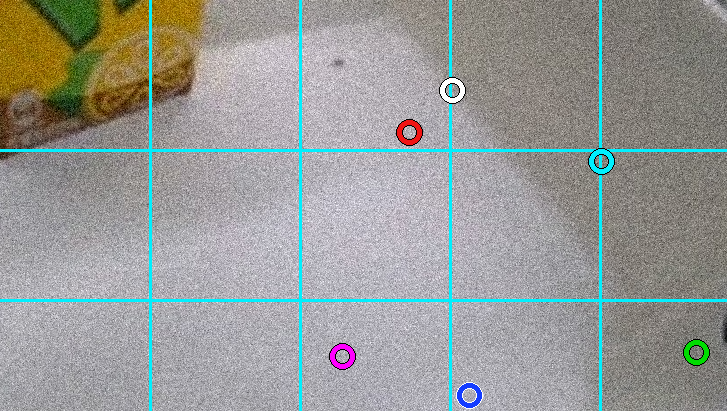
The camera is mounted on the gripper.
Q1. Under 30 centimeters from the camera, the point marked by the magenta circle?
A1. yes

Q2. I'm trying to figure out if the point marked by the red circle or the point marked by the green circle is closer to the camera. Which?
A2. the point marked by the green circle

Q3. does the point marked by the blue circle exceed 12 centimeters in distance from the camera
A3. yes

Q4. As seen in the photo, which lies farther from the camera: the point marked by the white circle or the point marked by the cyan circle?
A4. the point marked by the white circle

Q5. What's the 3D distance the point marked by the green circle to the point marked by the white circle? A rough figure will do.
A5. about 12 centimeters

